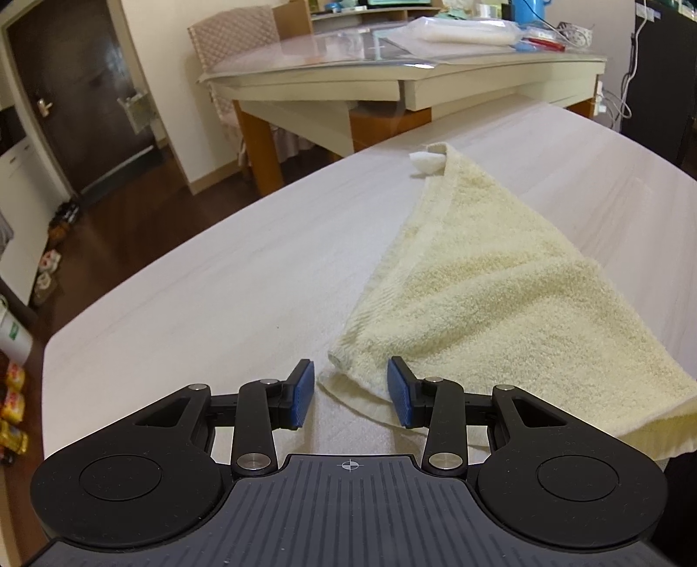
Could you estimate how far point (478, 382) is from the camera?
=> 15.0 centimetres.
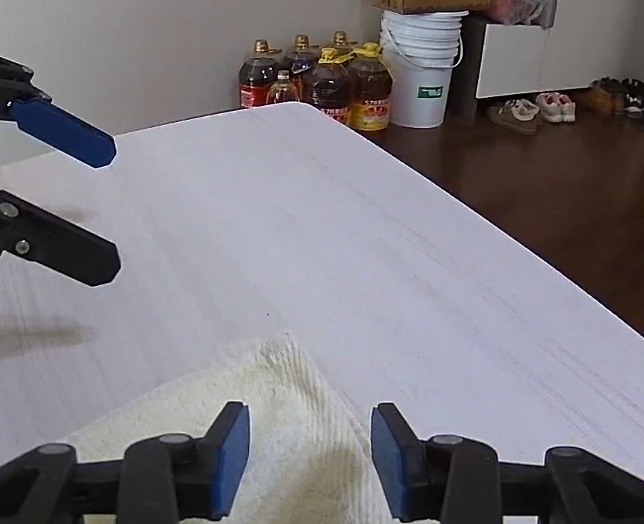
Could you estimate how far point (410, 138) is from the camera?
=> 189.9 centimetres.
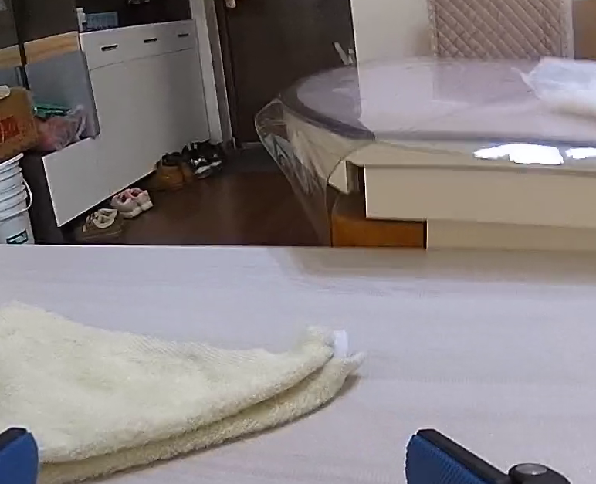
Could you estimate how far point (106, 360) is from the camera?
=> 28.5 centimetres.
